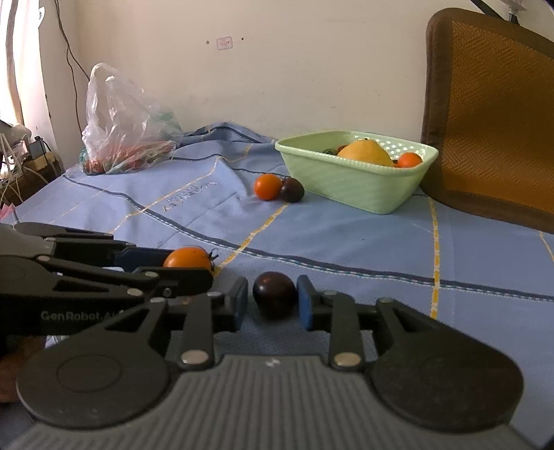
<question>By how much does the camera's distance to pixel (474, 248) exceed its distance to pixel (456, 311)?</question>
<answer>5.0 cm</answer>
<question>Which of pixel (444, 147) and pixel (186, 30) is at the greater distance from the camera?</question>
<answer>pixel (186, 30)</answer>
<question>distance from camera to pixel (417, 31)?</question>
<answer>25.4 cm</answer>
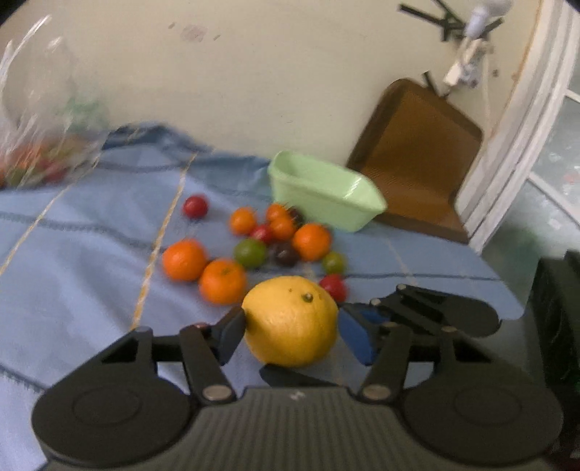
<question>By how much does the camera's distance to pixel (496, 201) exceed its distance to pixel (401, 312)?</question>
<answer>40.7 cm</answer>
<question>Which of pixel (219, 114) and pixel (499, 344) is at the greater distance from the camera?</question>
<answer>pixel (219, 114)</answer>
<question>distance from camera to pixel (353, 165)?</question>
<answer>52.1 cm</answer>
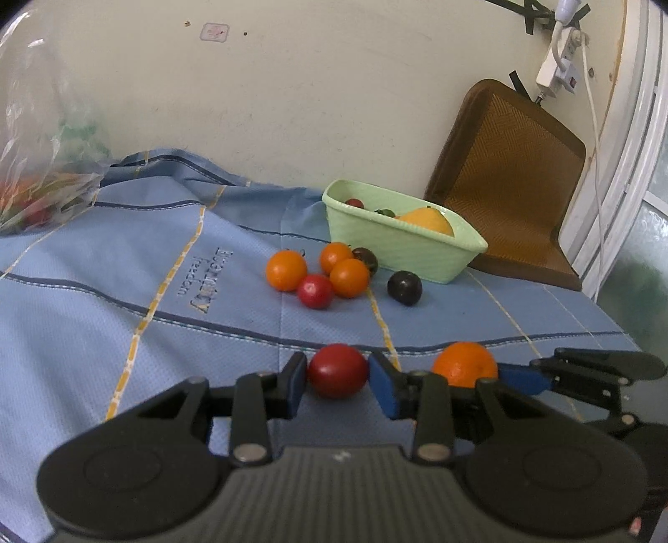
<question>By how much does the camera's distance to pixel (122, 166) exceed its distance to pixel (155, 238)?</question>
<answer>7.4 cm</answer>
<question>Which of pixel (519, 303) and pixel (306, 295) is at the greater distance from the camera?</question>
<answer>pixel (519, 303)</answer>
<question>distance from camera to pixel (316, 221)?</question>
<answer>36.5 cm</answer>
